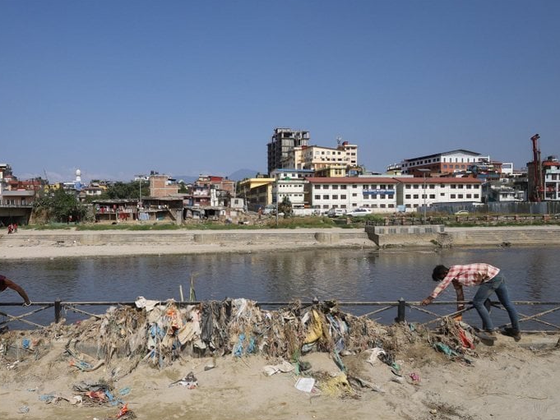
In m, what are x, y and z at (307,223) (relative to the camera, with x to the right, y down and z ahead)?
(3.06, 1.68, 59.95)

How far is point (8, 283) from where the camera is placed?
7.66 m

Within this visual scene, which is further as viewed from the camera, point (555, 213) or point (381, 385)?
point (555, 213)

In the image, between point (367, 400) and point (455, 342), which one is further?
point (455, 342)

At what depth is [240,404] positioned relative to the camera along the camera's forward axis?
6.41 metres

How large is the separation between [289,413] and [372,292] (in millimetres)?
21012

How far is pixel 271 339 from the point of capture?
7.80 meters

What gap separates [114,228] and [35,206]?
17.9 metres

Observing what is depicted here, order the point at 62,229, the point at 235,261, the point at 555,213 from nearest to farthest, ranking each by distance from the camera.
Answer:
the point at 235,261 → the point at 62,229 → the point at 555,213

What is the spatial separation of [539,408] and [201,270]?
29.2 meters

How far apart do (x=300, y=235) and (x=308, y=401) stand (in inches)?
1743

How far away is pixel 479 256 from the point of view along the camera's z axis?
1736 inches

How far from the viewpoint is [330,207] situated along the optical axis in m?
80.5

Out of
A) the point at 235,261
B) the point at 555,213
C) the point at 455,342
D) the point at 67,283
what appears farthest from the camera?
the point at 555,213

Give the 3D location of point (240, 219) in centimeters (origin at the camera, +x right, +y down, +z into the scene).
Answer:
(-555, 143, 6626)

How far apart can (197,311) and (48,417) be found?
2.70 m

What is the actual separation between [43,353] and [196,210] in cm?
6428

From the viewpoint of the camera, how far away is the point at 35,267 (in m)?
35.2

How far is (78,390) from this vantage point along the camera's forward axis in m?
6.50

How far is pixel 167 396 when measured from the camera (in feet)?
21.5

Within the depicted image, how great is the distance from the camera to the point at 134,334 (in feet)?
24.7

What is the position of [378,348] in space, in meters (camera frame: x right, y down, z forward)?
(1.52, 2.19, 7.92)
